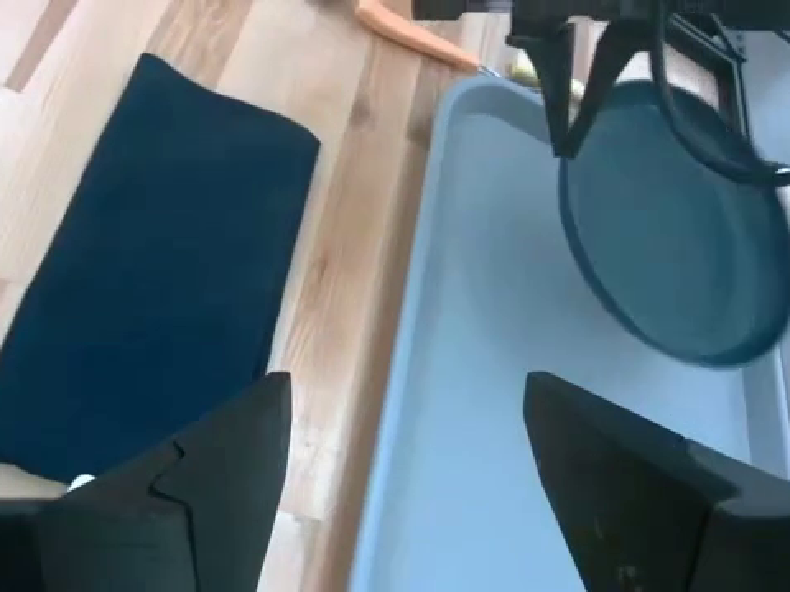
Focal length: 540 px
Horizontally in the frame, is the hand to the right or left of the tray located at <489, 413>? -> left
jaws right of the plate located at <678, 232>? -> nope
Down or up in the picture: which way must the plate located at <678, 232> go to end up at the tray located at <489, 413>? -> down
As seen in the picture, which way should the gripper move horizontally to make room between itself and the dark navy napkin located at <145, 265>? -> right
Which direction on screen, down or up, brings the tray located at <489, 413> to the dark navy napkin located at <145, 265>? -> up
